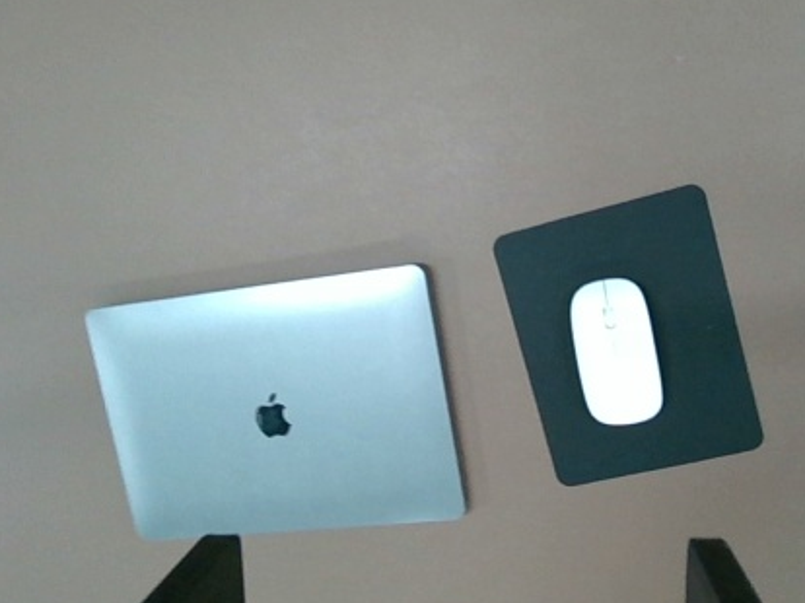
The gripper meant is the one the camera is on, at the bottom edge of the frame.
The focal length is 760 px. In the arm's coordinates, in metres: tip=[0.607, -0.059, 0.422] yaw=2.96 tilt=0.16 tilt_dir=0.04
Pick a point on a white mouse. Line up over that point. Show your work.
White mouse: at (611, 327)
Where the gripper would land: (585, 307)
Gap right in the picture ≈ 0.020 m
Gap up in the picture ≈ -0.016 m
Picture right, in the arm's axes = (cos(yaw), sin(yaw)) = (cos(2.96), sin(2.96)) = (-0.984, 0.181)
Picture up, in the arm's axes = (-sin(yaw), cos(yaw)) = (-0.181, -0.984)
Move = gap right × picture right + gap up × picture up = 0.020 × (-0.984, 0.181) + (-0.016) × (-0.181, -0.984) = (-0.017, 0.019) m
Target = tip + move = (0.607, -0.059) + (-0.017, 0.019) = (0.590, -0.040) m
Length of the move = √((-0.017)² + 0.019²) = 0.025 m
Lined up before the move (within 0.02 m)? 0.025 ≥ 0.02, so no
